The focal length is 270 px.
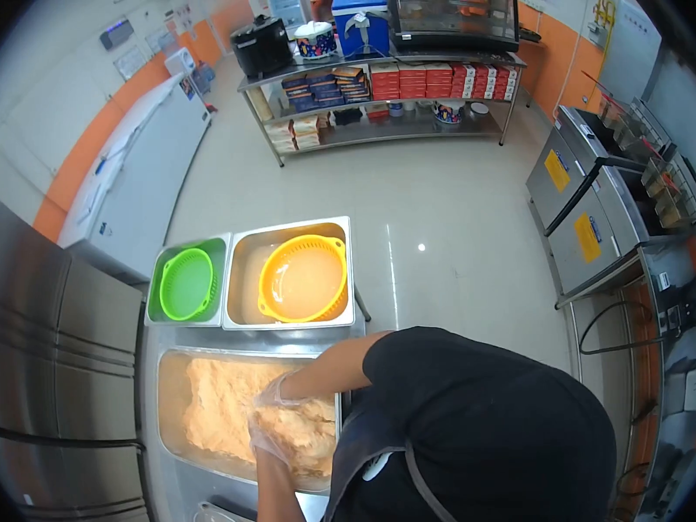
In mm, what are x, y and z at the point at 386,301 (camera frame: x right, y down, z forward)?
(239, 253, 1635)

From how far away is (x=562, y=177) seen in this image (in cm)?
109.2

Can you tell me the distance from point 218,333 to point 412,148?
1.999m

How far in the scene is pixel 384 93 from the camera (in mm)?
1531

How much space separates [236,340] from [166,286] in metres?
0.281

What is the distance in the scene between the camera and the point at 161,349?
0.637m

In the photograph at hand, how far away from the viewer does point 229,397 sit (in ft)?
2.030

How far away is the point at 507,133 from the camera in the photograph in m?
1.775

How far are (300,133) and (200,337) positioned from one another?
66.82 inches

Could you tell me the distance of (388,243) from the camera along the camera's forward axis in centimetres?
181.8

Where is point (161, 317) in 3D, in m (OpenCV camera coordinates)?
(-0.559, 0.168, 0.644)

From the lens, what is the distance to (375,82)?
1.476 metres

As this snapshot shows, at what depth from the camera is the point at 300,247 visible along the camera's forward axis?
656mm

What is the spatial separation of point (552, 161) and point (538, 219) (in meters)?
0.507

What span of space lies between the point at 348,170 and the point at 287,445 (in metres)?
1.945

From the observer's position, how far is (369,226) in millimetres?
1773

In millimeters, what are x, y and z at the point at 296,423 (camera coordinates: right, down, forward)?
(-111, 349, 488)

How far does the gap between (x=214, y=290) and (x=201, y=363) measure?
0.715 feet
